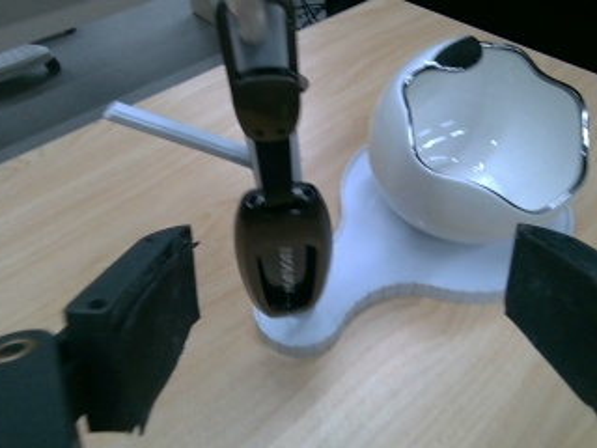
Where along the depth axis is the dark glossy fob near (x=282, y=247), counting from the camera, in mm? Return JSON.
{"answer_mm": 167}
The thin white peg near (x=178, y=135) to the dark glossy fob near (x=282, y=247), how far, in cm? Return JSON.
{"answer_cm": 5.9}
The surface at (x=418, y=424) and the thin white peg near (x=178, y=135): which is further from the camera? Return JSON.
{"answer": "surface at (x=418, y=424)"}
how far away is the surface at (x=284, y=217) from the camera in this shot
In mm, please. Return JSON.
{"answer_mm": 157}
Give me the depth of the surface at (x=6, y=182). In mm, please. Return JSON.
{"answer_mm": 362}
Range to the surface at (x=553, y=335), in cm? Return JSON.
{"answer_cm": 8.1}
